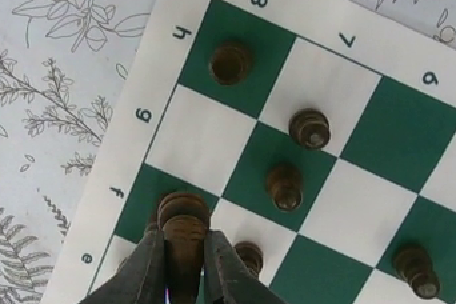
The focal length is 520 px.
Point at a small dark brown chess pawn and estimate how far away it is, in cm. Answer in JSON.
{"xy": [412, 262], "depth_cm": 21.5}
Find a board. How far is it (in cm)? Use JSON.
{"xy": [454, 158], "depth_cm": 21.1}
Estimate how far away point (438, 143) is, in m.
0.210
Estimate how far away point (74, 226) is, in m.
0.240
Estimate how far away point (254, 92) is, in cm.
21.5
